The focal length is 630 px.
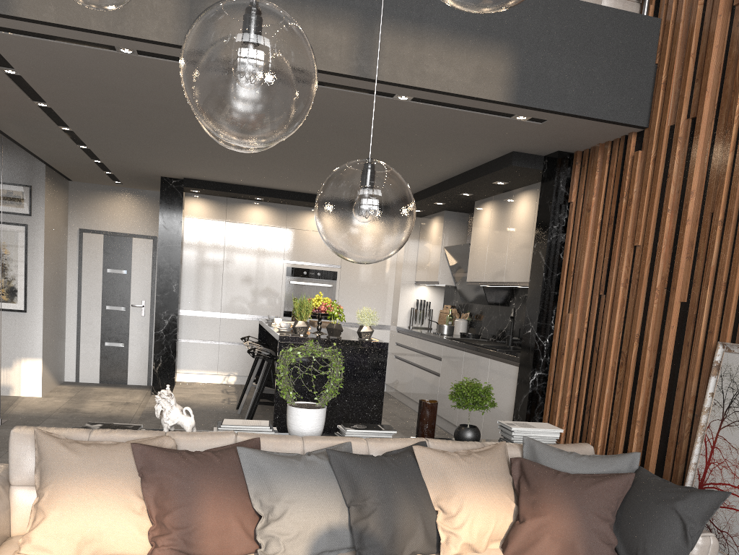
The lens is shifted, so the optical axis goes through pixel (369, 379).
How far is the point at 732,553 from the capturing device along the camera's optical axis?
2.86 metres

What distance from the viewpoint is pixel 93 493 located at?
255 cm

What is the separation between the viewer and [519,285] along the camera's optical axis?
535 cm

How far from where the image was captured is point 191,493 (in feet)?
8.56

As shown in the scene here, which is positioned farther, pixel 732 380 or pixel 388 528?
pixel 732 380

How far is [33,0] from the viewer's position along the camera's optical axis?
2.90m

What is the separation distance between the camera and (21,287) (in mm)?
7193

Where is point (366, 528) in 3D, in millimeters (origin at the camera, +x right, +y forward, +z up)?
(-14, 2757, -646)

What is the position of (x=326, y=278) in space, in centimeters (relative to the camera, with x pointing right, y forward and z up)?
(-55, 814, 131)

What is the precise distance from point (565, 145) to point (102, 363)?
22.2 feet

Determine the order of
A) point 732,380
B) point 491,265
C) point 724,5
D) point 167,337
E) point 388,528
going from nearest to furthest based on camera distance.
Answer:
point 388,528 → point 732,380 → point 724,5 → point 491,265 → point 167,337

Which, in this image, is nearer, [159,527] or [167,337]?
[159,527]

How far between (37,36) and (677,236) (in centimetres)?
348

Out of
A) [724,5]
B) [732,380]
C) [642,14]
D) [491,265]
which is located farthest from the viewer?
[491,265]

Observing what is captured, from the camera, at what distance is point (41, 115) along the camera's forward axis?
4760mm

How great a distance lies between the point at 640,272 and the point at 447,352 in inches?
111

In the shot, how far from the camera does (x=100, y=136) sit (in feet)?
17.5

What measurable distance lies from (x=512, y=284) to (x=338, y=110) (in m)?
2.29

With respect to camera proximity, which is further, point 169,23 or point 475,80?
point 475,80

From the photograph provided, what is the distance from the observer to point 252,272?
792cm

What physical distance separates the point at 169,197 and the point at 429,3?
4.71 meters

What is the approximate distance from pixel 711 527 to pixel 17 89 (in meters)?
4.81

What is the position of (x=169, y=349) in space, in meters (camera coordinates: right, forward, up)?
(-2.37, 7.50, 0.37)
